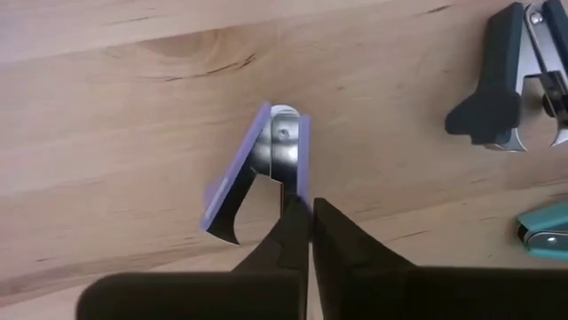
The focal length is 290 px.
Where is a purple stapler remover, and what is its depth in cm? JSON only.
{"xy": [272, 154], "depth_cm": 10.8}
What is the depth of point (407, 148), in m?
0.127
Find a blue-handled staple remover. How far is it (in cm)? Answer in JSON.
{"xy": [543, 223], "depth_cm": 14.0}
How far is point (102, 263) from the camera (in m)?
0.126
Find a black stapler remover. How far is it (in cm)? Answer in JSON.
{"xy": [525, 50], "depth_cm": 10.4}
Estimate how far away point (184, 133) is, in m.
0.112
